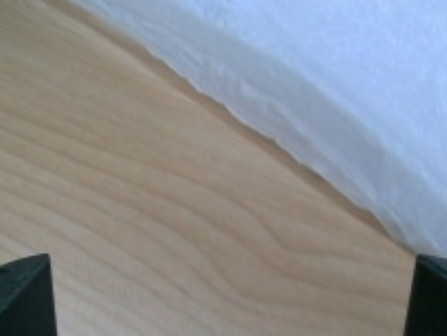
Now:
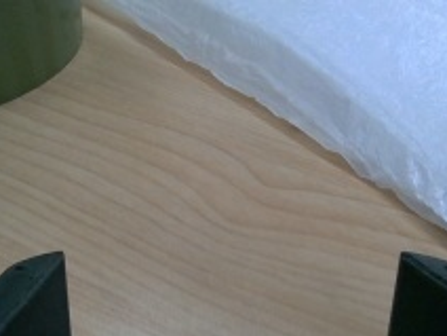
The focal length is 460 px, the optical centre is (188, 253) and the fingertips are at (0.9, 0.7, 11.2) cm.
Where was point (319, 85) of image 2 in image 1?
[349, 131]
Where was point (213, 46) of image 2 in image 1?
[228, 77]
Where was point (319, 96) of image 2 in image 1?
[348, 142]
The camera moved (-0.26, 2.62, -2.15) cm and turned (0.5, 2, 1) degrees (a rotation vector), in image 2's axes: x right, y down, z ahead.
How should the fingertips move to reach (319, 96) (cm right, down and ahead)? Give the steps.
Same point in image 1: (348, 142)
Lens distortion: small
With the camera's turn undone = (348, 142) rotated by (-0.5, -2, -1) degrees = (328, 145)
Disparity in y = 145 - 96 = 49 px
Pixels from centre = 145 - 253 = -108 px
Depth = (focal length * move down - pixels from centre * move ahead) / disparity = (460 * 2.62 - (-108) * (-2.15)) / 49 = (1205.2 - 232.2) / 49 = 973 / 49 = 19.9 cm
Right of the camera = (x - centre x) * depth / focal length = (319 - 188) * 19.9 / 460 = 5.7 cm
Down from the camera = (y - centre y) * depth / focal length = (96 - 253) * 19.9 / 460 = -6.8 cm
Offset = (right, down, depth) - fingertips = (5.7, -6.8, 19.9) - (0.9, 0.7, 11.2) = (4.8, -7.5, 8.7) cm
Between the fingers? no
